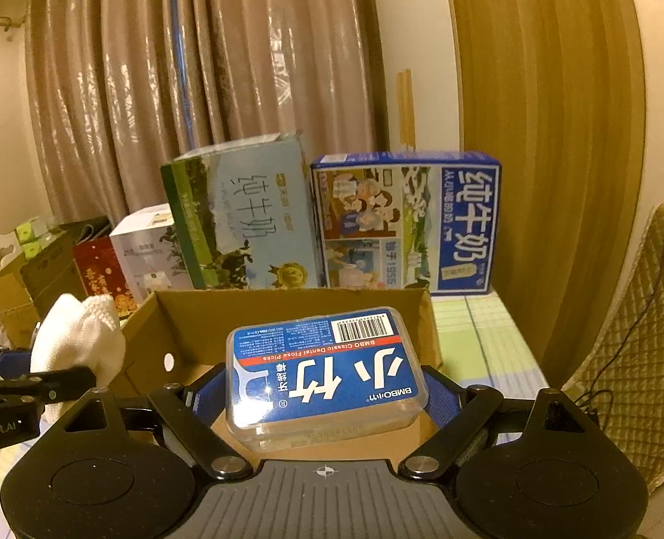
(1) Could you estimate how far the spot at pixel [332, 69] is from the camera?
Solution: about 117.0 cm
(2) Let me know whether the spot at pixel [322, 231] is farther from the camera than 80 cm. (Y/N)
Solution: N
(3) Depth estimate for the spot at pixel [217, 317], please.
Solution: about 38.2 cm
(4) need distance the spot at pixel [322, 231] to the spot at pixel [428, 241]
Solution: about 16.3 cm
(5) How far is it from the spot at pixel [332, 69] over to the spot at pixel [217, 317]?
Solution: about 118.6 cm
